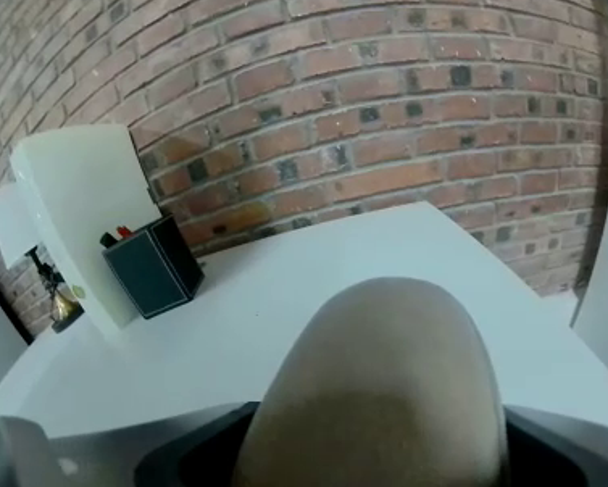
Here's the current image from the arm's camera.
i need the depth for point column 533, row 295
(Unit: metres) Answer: 0.140 m.
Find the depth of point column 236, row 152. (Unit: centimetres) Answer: 47.7 cm.
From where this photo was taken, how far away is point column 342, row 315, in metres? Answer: 0.098 m.
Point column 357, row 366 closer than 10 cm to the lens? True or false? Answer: True.
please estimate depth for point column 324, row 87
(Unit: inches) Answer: 16.2 in.
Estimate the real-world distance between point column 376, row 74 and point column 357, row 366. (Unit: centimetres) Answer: 48.1 cm.
